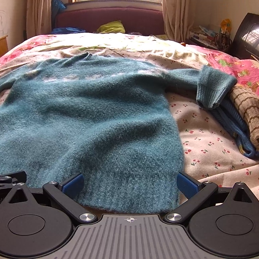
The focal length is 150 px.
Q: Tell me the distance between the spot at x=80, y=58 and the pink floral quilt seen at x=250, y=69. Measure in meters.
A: 0.829 m
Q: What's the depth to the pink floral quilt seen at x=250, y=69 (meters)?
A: 0.551 m
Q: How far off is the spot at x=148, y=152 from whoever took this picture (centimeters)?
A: 21.0 cm
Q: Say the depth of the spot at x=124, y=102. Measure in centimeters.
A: 30.8 cm
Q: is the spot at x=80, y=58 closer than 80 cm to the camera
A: yep
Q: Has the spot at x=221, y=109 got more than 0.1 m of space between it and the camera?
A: yep
